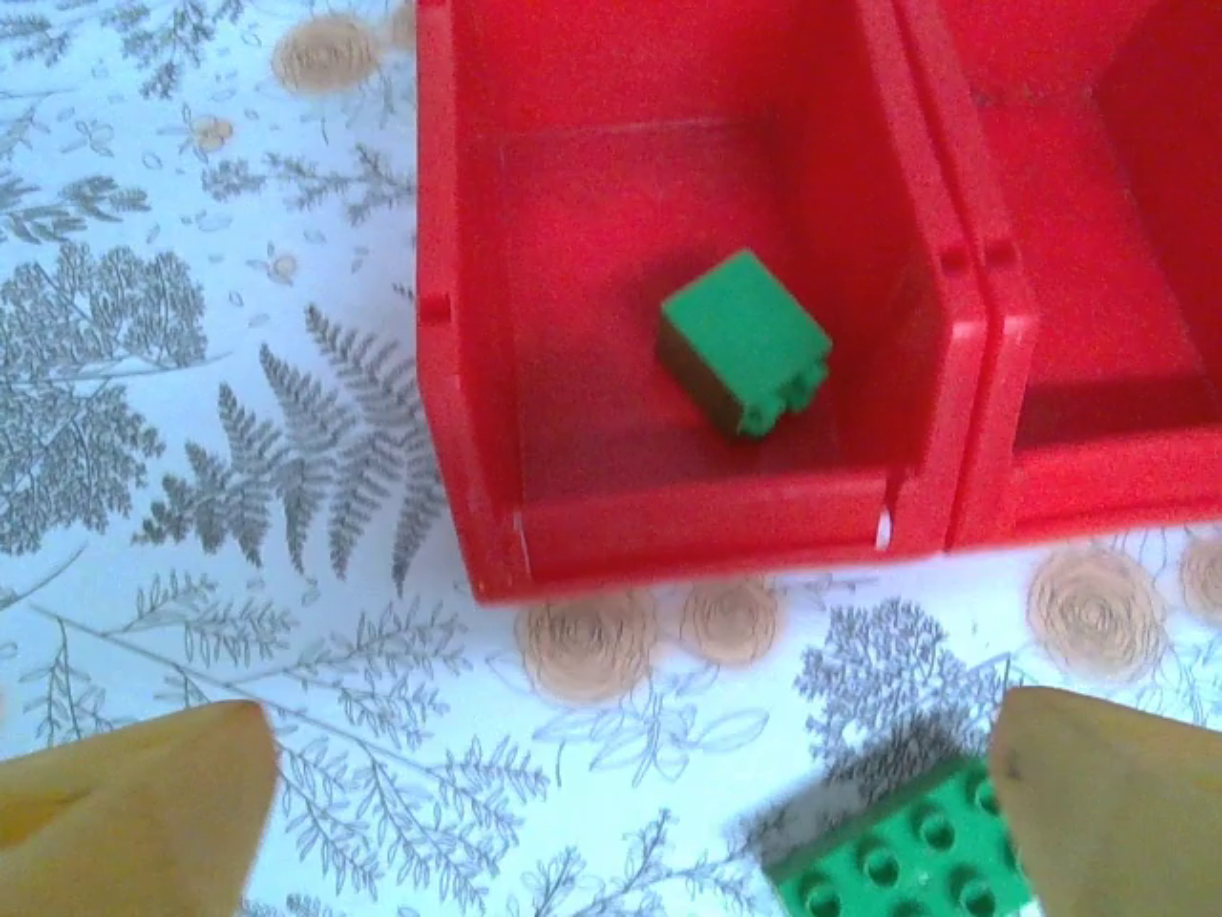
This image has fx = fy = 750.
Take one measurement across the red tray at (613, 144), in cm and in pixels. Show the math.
Real size ≈ 12.0 cm
Edges: (419, 299), (980, 299)
Size in pixels = 980 - 419 = 561 px
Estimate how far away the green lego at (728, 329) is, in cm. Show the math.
Real size ≈ 4.8 cm
Edges: (690, 285), (797, 409)
Size in pixels = √((797 - 690)² + (409 - 285)²) = 164 px
Distance from the camera = focal length · real size / size in pixels = 750 · 4.8 / 164 = 22.0 cm
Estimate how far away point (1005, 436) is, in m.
0.17
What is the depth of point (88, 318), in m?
0.25
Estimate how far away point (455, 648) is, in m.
0.21
